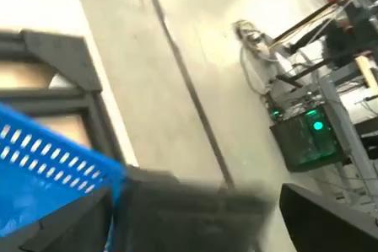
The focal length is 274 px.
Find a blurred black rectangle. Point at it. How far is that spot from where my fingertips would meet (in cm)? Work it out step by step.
Where the fingertips would meet: pixel (201, 196), depth ~ 11.0 cm
Blurred black rectangle: pixel (190, 224), depth ~ 9.3 cm
Forward = object depth - fingertip depth = 9.3 - 11.0 = -1.7 cm
Right of the fingertips ~ -0.5 cm
Down from the fingertips ~ 0.6 cm
Total distance = sqrt(forward**2 + right**2 + down**2) = sqrt((-1.7)**2 + (-0.5)**2 + 0.6**2) = 1.9 cm
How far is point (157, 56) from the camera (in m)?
1.823
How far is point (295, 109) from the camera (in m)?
2.695
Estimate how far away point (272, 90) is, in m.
2.899
